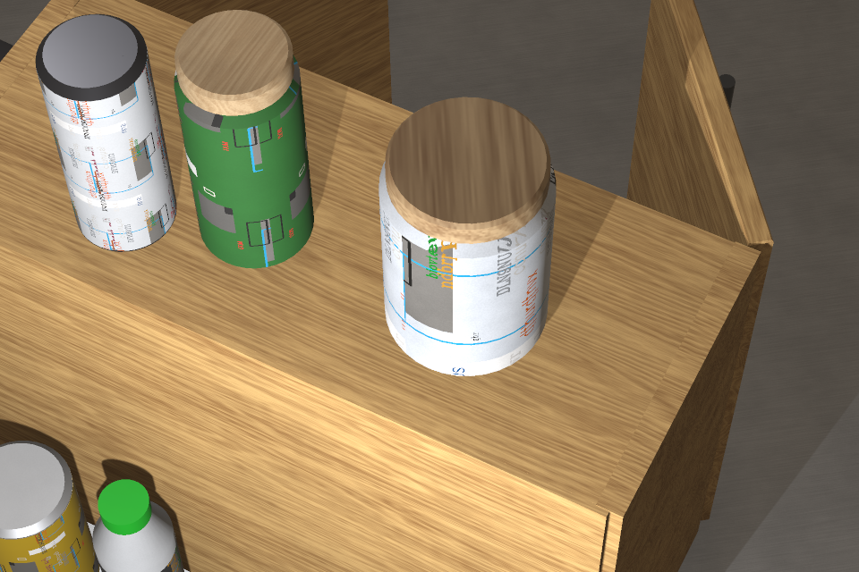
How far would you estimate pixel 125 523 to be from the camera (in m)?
1.182

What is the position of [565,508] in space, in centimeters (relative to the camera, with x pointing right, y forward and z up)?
(6.6, 99.0, -10.8)

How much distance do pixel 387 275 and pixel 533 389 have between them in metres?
0.097

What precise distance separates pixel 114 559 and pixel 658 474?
1.171 ft

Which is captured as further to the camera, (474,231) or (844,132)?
(844,132)

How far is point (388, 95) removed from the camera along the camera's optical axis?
1.438 meters

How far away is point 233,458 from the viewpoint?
113.8cm

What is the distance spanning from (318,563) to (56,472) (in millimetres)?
168

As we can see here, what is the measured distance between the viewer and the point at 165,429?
1.152 meters

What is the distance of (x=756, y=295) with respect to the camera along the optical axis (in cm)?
110.6

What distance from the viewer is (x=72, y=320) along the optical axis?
1098 millimetres

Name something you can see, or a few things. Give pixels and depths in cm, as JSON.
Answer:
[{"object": "bottle", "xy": [133, 532], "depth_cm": 119.1}]

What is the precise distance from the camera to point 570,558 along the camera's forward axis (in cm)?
103.0

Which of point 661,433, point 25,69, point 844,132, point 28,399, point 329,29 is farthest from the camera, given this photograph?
point 844,132

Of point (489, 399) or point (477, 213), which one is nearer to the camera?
point (477, 213)

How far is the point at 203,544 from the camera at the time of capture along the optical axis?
1.266m

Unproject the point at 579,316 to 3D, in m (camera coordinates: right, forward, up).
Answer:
(0.076, 1.039, -0.016)

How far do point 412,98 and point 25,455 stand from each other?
0.452 meters
